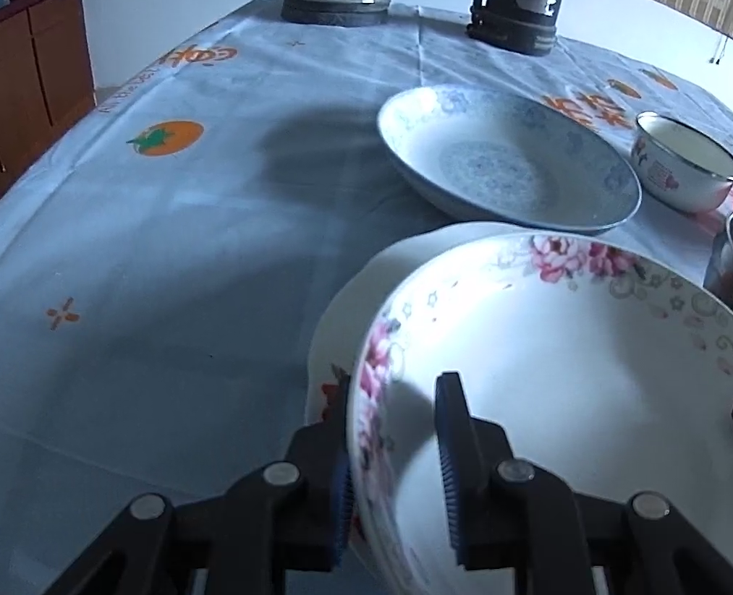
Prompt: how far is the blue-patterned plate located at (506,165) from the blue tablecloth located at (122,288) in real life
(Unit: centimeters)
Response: 25.3cm.

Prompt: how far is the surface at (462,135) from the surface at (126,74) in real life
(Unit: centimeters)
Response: 236.3cm.

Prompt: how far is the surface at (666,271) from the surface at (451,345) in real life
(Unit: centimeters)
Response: 10.4cm.

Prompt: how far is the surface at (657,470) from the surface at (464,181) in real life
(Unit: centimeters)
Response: 20.0cm.

